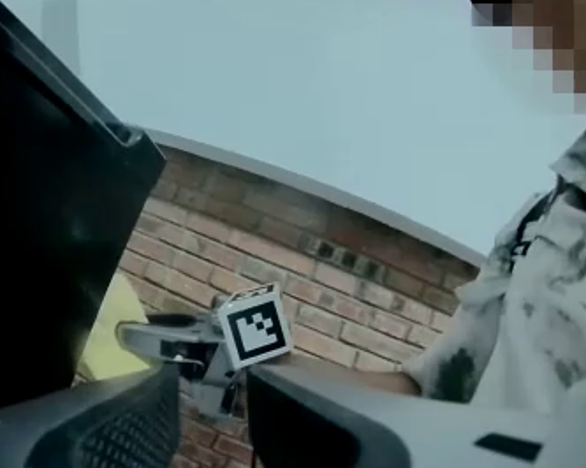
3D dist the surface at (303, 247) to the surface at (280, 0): 64.6 centimeters
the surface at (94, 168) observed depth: 12.4 centimeters
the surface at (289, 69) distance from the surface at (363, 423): 66.5 centimeters
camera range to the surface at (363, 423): 6.5 centimeters
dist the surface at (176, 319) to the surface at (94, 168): 23.9 centimeters
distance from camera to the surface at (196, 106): 56.3 centimeters
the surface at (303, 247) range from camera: 71.9 centimeters
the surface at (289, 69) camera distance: 57.2 centimeters
